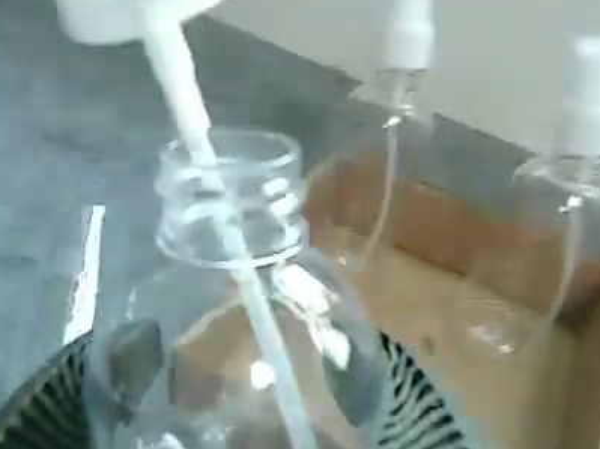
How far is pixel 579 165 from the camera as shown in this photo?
9.94 inches

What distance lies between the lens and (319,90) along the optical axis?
0.485 m

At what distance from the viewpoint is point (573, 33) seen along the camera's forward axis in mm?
416

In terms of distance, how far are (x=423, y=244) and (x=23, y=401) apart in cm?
28.0

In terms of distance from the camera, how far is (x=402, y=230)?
1.163ft

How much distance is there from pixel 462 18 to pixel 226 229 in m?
0.399

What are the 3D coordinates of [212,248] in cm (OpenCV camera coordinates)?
(-1.2, 0.3, 9.0)

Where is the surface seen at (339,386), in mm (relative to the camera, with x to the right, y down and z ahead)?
(5, 22, 95)

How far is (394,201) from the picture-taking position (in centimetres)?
33.9

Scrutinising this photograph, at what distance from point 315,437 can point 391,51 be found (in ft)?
0.691

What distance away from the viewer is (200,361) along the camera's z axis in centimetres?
9.2

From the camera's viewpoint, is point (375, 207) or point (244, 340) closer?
point (244, 340)

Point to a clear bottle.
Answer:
[226,442]

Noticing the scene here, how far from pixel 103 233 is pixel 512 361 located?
20.3 centimetres

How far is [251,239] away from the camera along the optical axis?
0.295 ft

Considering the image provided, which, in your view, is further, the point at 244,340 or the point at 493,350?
the point at 493,350

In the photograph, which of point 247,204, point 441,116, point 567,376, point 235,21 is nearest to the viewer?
point 247,204

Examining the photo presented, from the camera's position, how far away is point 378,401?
0.100m
